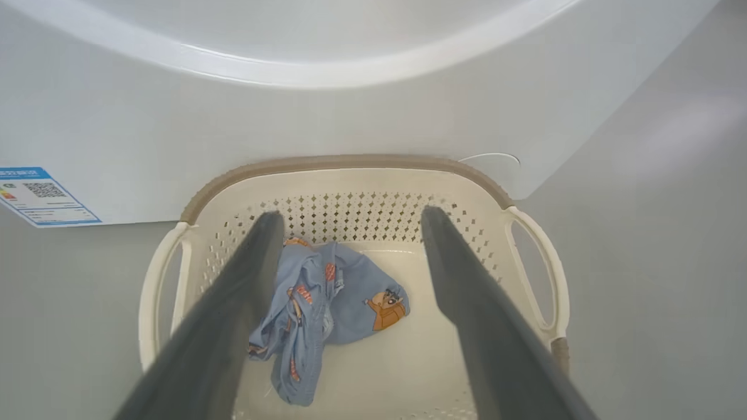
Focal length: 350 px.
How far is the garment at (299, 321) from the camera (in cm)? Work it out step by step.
Physical size ≈ 16.0 cm
Edge pixels: (258, 360), (369, 258)
Size in the image = √((369 − 258)² + (360 − 258)²) = 151 px
Depth = focal length × physical size ÷ size in the image = 350 × 16.0 ÷ 151 = 37.1 cm
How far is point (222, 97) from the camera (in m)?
0.257
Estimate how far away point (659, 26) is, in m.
0.255
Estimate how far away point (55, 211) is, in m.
0.349
